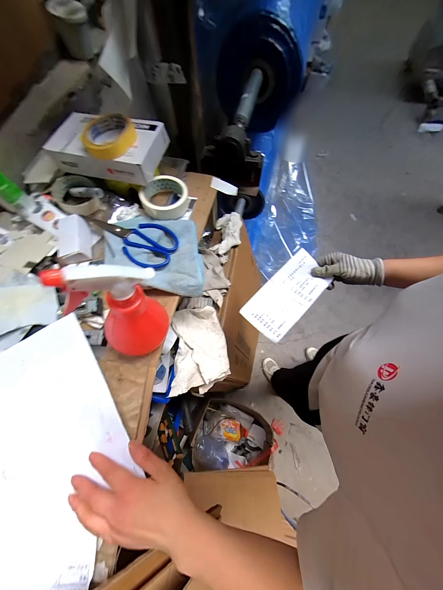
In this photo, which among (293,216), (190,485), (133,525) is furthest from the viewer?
(293,216)

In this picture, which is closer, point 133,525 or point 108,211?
point 133,525

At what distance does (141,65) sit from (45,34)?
12.51 inches

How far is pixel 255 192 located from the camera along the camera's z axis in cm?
63.4

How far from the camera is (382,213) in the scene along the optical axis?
1.869 metres

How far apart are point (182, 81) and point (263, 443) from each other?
1382mm

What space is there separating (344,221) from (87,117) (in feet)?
6.300

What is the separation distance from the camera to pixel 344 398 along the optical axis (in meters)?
0.289

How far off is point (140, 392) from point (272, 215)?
1.328 m

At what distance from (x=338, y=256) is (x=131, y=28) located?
51.0cm

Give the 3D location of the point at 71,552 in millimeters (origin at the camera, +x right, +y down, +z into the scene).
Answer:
(-191, 327, 263)

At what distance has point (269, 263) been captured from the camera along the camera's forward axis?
1.498 meters

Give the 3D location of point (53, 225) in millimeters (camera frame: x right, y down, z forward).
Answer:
(-347, -144, 428)

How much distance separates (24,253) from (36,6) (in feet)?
1.808

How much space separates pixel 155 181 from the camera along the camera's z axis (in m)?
0.445

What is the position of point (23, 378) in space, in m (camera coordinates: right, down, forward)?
(-0.320, 0.135, 0.335)

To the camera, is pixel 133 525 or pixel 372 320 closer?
pixel 133 525

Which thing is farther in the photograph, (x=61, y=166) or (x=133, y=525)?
(x=61, y=166)

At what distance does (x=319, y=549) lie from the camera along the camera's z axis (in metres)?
0.223

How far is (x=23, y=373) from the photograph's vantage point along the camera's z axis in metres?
0.337

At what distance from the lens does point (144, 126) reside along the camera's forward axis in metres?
0.407

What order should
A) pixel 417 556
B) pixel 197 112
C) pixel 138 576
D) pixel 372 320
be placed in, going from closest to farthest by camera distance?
pixel 417 556
pixel 138 576
pixel 197 112
pixel 372 320

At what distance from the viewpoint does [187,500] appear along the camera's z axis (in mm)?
255
